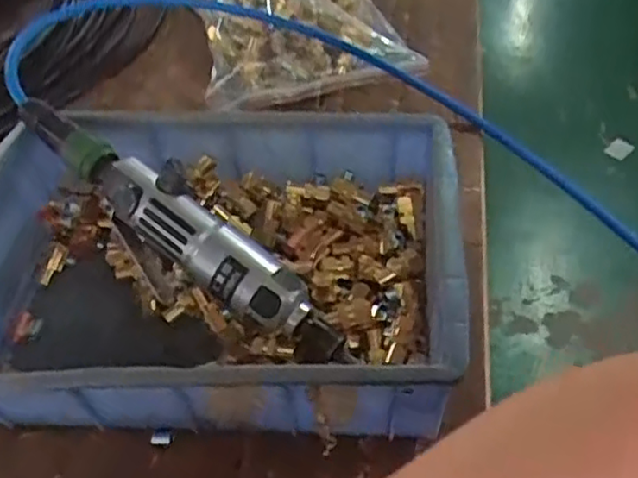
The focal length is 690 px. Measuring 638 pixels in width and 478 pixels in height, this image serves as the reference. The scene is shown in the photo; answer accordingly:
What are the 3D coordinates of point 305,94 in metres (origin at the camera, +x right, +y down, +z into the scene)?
(-0.012, -0.123, 0.587)

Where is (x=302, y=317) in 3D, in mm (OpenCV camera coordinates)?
(-9, 45, 399)

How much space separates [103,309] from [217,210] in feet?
0.33

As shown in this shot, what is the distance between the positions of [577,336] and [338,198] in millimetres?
970

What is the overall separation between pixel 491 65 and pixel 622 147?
2.498ft

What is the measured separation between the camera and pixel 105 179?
435mm

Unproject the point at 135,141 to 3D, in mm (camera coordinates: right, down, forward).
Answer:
(-126, -67, 482)

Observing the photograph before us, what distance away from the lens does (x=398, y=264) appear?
431 mm

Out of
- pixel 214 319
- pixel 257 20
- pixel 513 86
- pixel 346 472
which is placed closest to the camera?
pixel 346 472

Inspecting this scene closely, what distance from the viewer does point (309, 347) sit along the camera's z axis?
398 mm

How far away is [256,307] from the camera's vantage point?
0.40m

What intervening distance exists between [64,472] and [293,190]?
0.747ft

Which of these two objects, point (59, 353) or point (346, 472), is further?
point (59, 353)

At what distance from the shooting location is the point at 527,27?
2.03 m

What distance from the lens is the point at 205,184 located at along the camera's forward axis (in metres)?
0.49

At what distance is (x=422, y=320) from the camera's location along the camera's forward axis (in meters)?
0.41

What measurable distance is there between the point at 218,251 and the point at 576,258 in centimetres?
114.3

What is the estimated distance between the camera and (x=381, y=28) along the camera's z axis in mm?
662

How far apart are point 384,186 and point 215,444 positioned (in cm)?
20.6

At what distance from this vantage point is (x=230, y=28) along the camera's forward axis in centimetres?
64.6

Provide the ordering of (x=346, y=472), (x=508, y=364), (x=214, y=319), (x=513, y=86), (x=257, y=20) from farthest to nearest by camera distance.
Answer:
(x=513, y=86) → (x=508, y=364) → (x=257, y=20) → (x=214, y=319) → (x=346, y=472)

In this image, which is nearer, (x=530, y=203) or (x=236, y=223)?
(x=236, y=223)

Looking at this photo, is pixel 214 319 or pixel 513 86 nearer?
pixel 214 319
